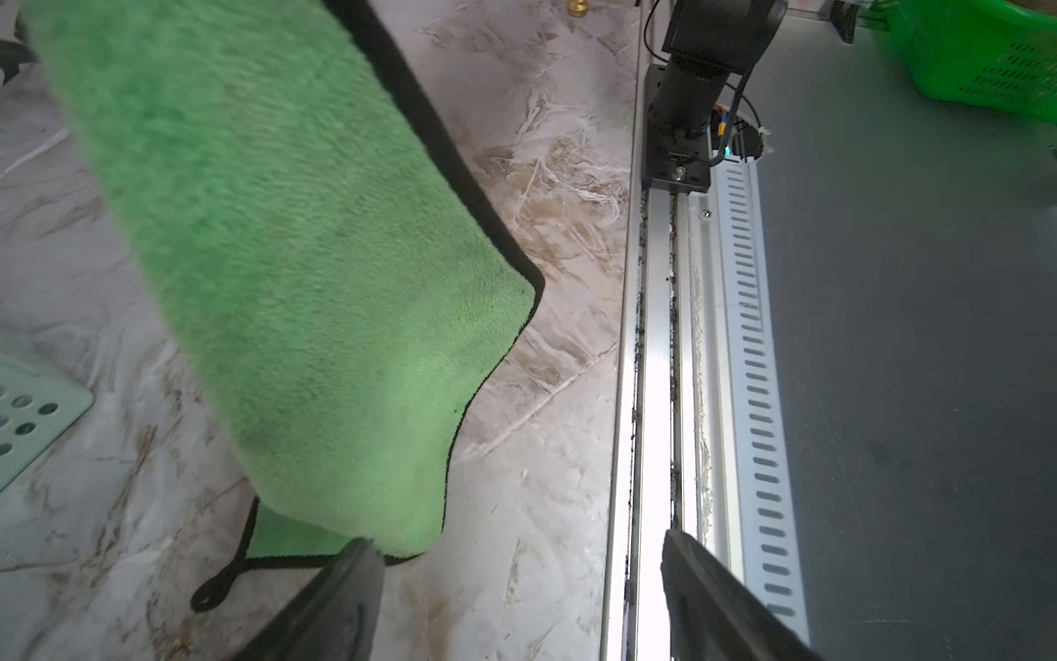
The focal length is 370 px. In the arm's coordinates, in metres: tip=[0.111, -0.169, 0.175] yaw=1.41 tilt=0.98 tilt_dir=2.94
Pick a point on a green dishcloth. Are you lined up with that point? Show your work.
Green dishcloth: at (347, 285)
Going straight down, the gripper lands at: (510, 558)
Error right in the image ≈ -0.048 m
Error up in the image ≈ 0.060 m
Image right, in the arm's axes = (cos(yaw), sin(yaw)) = (cos(1.41), sin(1.41)) = (0.160, 0.987)
Image up, in the arm's axes = (-sin(yaw), cos(yaw)) = (-0.987, 0.160)
Move = error right × image right + error up × image up = -0.048 × (0.160, 0.987) + 0.060 × (-0.987, 0.160) = (-0.067, -0.038) m
Target = tip + move = (0.111, -0.169) + (-0.067, -0.038) = (0.044, -0.207) m
Length of the move = √((-0.067)² + (-0.038)²) = 0.077 m
Lined up (within 0.02 m)? 0.077 ≥ 0.02, so no
